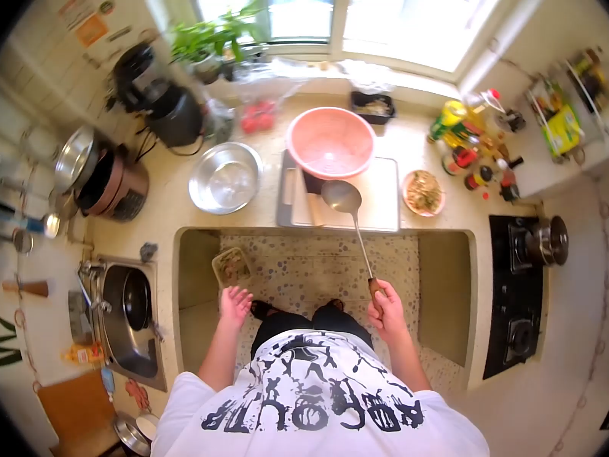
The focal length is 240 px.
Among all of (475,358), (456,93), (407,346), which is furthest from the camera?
(456,93)

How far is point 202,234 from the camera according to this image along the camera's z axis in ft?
4.418

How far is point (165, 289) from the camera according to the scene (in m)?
0.757

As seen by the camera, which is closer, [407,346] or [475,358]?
[407,346]

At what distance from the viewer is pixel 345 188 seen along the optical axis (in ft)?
1.633

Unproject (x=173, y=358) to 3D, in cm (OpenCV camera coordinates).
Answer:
(-50.1, 49.1, 69.1)

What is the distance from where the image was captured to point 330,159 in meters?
0.843

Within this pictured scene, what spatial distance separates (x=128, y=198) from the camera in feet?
2.315

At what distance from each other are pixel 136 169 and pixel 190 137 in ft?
0.965

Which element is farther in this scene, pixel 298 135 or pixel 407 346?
pixel 298 135

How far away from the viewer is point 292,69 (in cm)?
74.6

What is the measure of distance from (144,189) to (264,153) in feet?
1.718

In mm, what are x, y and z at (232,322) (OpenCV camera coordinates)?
(-195, 251, 576)

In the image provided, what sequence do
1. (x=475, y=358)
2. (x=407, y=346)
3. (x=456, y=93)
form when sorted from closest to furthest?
1. (x=407, y=346)
2. (x=475, y=358)
3. (x=456, y=93)

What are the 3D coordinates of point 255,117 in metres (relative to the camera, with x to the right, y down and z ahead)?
(-0.200, -0.436, 0.846)

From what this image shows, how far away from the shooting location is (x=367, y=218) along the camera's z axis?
82.4cm

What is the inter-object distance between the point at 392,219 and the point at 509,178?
2.156 ft

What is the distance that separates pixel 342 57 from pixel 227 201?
0.715 m

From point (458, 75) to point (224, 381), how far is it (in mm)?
1386

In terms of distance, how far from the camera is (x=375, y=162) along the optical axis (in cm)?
85.6

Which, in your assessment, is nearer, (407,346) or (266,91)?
(407,346)

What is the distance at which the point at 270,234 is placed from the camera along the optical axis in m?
1.610

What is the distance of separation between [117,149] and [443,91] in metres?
1.316
